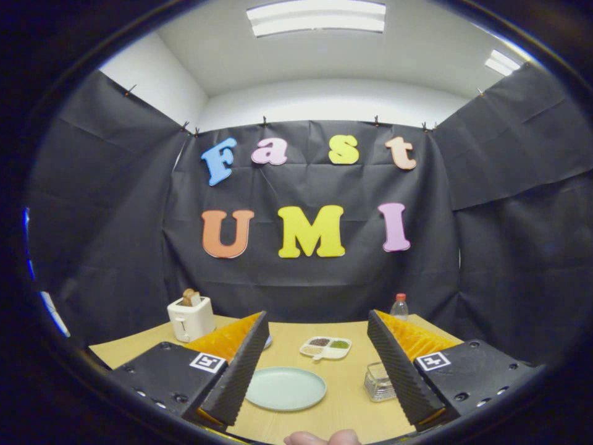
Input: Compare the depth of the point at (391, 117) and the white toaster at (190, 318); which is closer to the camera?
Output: white toaster at (190, 318)
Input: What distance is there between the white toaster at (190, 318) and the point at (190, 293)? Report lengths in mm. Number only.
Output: 122
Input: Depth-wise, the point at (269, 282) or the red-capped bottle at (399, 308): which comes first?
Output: red-capped bottle at (399, 308)
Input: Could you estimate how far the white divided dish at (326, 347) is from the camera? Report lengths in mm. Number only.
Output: 531
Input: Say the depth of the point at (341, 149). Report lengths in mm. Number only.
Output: 1148
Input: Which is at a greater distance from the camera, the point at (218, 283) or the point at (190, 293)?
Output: point at (218, 283)
